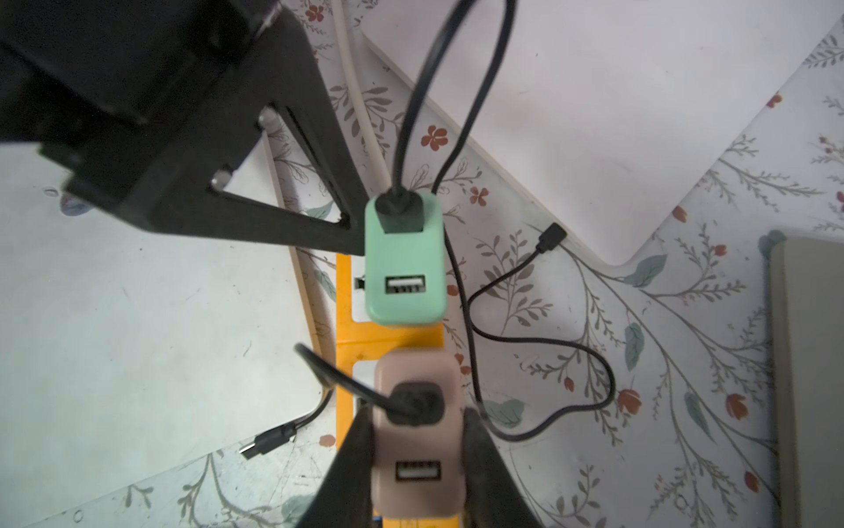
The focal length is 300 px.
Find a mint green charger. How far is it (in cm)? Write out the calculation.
Location: (405, 257)
Opposite edges: (365, 261), (444, 257)
Span in pixels = sqrt((444 - 365)^2 + (261 - 257)^2) = 79 px
Physical span: about 2.4 cm
Distance = focal length * physical span / span in pixels = 300 * 2.4 / 79 = 9.1 cm
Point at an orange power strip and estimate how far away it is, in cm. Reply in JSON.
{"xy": [365, 339], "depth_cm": 12.0}
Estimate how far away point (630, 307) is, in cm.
16.2
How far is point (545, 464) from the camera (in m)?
0.147
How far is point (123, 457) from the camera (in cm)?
14.1
